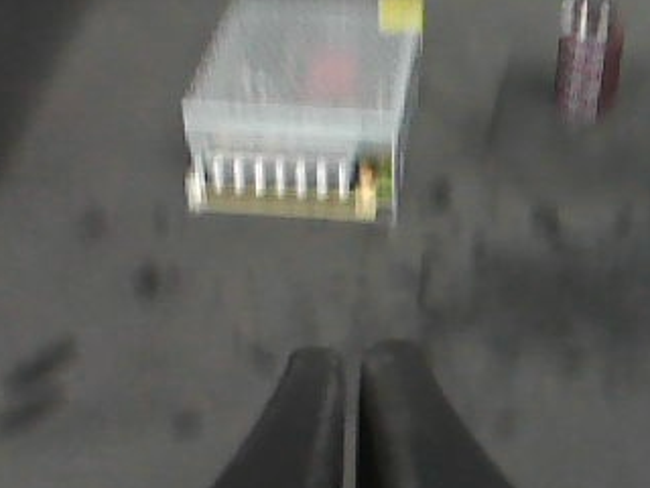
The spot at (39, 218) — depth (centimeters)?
46.0 centimeters.

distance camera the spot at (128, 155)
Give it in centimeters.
49.0 centimeters.

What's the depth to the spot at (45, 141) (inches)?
19.8 inches.

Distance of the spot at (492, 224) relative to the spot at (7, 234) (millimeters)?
215 millimeters.

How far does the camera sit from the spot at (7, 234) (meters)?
0.453 meters.

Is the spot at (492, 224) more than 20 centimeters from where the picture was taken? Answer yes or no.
Yes.

